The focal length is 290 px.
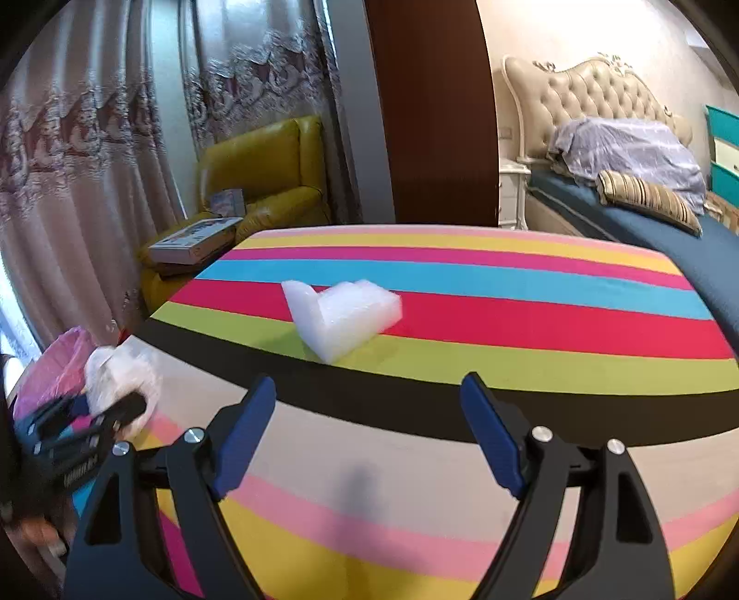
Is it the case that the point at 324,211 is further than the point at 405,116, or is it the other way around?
the point at 324,211

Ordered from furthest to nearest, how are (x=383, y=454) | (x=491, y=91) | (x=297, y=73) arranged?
1. (x=297, y=73)
2. (x=491, y=91)
3. (x=383, y=454)

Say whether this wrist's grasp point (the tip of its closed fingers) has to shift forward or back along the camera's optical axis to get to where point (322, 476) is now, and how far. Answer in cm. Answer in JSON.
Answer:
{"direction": "forward", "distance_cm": 2.0}

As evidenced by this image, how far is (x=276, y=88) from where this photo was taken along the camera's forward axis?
52.16 inches

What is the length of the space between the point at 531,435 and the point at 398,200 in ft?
2.21

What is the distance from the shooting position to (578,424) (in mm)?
139

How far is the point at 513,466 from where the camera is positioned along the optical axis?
0.06m

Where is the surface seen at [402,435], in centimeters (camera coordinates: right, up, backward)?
(2.1, -8.2, -16.6)

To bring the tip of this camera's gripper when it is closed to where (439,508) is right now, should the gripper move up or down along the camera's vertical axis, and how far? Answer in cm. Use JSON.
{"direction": "down", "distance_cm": 7.4}

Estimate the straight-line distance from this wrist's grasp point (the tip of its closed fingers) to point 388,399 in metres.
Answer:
0.07

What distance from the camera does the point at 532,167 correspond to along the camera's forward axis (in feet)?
4.71

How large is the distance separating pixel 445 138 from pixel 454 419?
621mm

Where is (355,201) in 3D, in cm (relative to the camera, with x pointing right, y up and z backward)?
(-8.2, 62.9, -166.5)

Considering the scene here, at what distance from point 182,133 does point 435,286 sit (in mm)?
1978

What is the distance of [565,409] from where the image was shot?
0.15 metres

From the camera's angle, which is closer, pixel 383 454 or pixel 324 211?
pixel 383 454

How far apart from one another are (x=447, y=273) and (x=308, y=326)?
6.82 inches

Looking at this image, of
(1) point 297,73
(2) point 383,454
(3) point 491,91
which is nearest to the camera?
(2) point 383,454

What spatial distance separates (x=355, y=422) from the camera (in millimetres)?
180

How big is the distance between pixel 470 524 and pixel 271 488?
0.391 feet

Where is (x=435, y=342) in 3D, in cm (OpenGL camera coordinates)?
(5.4, -3.1, -22.9)

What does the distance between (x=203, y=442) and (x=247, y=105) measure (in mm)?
2030

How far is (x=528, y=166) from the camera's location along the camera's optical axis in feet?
4.73

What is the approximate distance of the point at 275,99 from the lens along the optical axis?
1370 mm

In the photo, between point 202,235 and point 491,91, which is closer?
point 491,91

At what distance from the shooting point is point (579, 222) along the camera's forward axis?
1029 mm

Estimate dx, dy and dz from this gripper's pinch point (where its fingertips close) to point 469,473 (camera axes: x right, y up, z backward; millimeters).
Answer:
(56, -60, -7)
